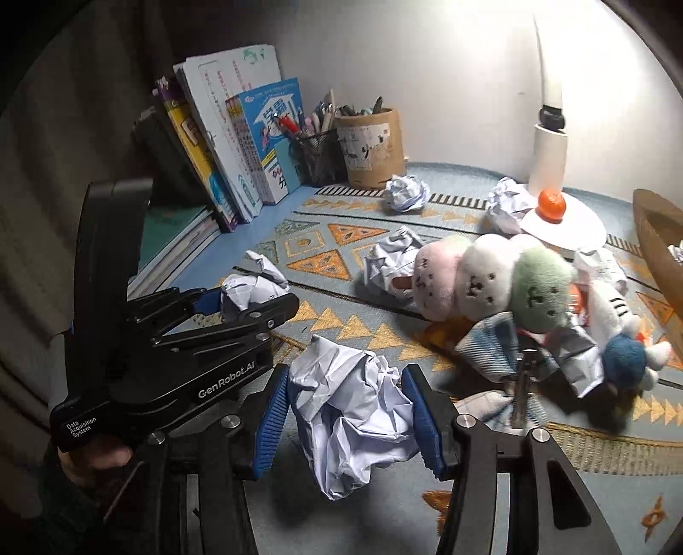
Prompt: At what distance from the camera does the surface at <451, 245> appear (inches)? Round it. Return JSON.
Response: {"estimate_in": 7}

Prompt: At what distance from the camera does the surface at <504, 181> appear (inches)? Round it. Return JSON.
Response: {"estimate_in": 9}

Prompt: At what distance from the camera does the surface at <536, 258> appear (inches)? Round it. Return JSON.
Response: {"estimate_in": 5}

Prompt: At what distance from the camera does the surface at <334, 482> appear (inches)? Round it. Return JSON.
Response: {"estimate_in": 3}

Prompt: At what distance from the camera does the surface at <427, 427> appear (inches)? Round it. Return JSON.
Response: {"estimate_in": 3}

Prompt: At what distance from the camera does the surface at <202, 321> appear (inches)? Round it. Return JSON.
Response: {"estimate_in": 10}

